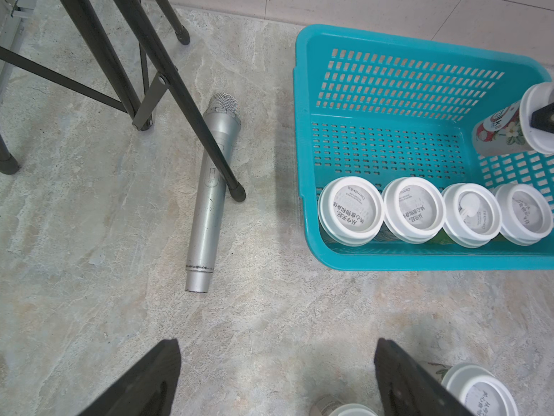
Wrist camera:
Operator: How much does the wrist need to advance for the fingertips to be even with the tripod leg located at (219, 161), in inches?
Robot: Approximately 7.3 in
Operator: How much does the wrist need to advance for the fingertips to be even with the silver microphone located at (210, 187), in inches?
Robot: Approximately 7.8 in
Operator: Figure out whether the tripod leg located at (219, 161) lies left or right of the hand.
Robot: Left
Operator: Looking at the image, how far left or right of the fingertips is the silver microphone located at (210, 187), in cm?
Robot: Left by 8.0 cm
